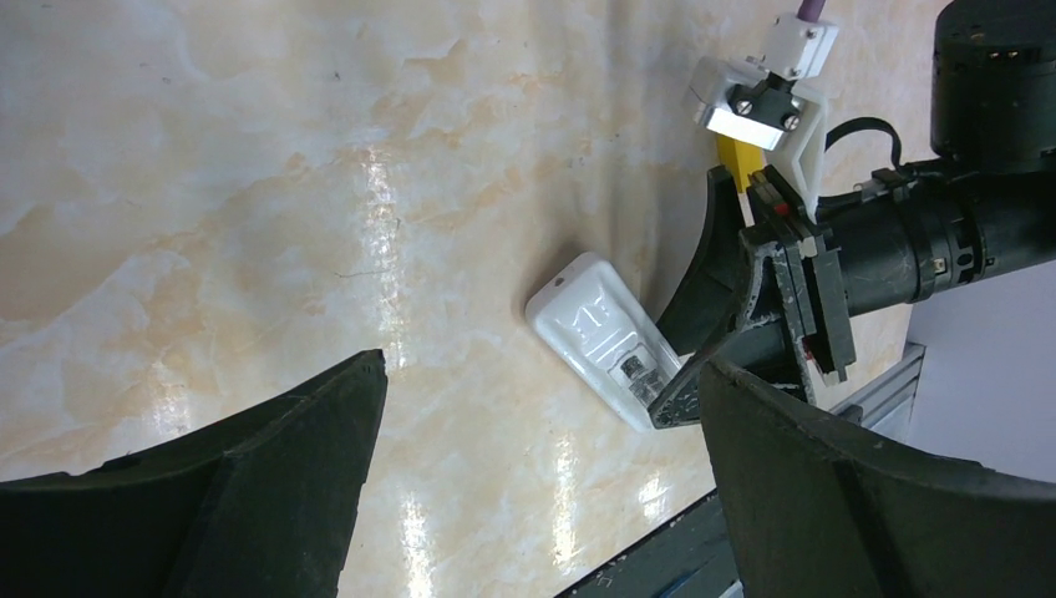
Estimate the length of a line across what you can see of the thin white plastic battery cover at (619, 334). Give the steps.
Real size ~ 4.9 cm
Edge pixels: (579, 375), (644, 311)
Apparent size = sqrt((644 - 579)**2 + (375 - 311)**2) = 91 px
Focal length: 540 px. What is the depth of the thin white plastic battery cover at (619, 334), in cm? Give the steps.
Depth = focal length * real size / apparent size = 540 * 4.9 / 91 = 29.1 cm
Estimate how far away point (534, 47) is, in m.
0.236
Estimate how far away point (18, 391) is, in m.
0.154
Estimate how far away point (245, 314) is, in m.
0.187
